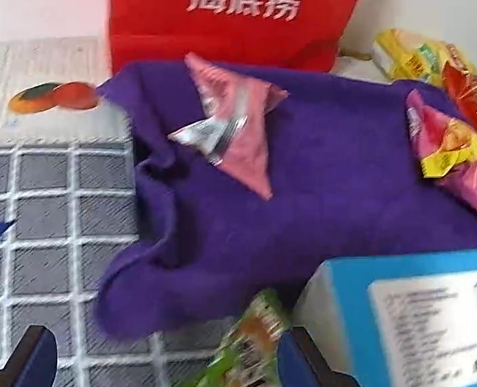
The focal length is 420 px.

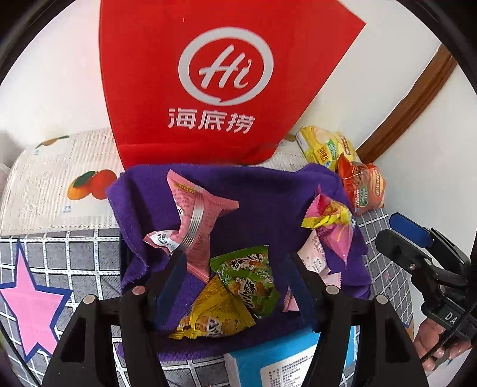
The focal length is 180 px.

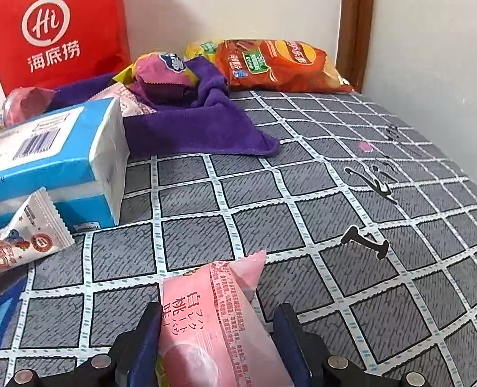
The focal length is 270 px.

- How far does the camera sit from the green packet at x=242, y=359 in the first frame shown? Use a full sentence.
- The range from the camera to the green packet at x=242, y=359 in the first frame shown is 6.7 inches.
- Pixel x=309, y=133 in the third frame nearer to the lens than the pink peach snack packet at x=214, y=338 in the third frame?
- no
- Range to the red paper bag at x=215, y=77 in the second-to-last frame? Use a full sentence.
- The distance between the camera and the red paper bag at x=215, y=77 in the second-to-last frame comes out to 5.3 inches.
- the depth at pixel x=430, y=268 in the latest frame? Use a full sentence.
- The image puts pixel x=430, y=268 in the latest frame at a depth of 5.2 inches.
